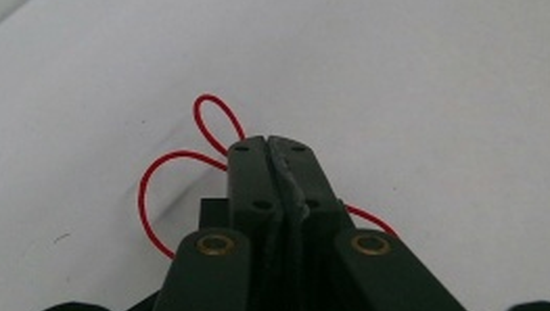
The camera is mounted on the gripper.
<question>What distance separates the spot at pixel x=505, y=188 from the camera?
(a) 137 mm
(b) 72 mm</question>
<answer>(a) 137 mm</answer>
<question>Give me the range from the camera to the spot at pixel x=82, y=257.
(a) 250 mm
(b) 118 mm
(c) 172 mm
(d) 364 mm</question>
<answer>(b) 118 mm</answer>
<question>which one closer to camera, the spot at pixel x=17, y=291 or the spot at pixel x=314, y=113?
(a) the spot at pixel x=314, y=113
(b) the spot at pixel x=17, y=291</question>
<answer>(b) the spot at pixel x=17, y=291</answer>
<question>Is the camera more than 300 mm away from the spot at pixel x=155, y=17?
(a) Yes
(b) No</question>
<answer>(b) No</answer>
